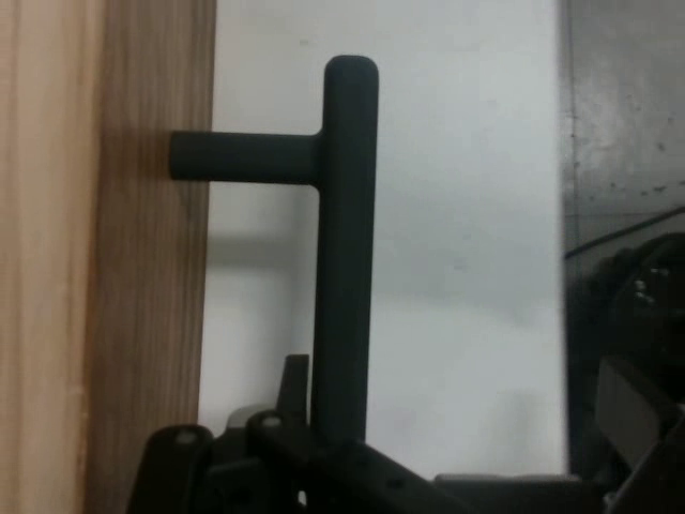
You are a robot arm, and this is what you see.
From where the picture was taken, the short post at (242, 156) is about 150 mm away.
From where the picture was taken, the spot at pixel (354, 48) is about 256 mm away.
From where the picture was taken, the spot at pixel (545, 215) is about 254 mm away.
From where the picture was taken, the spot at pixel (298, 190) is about 255 mm away.
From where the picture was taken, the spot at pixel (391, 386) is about 253 mm away.
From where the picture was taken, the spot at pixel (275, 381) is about 253 mm away.
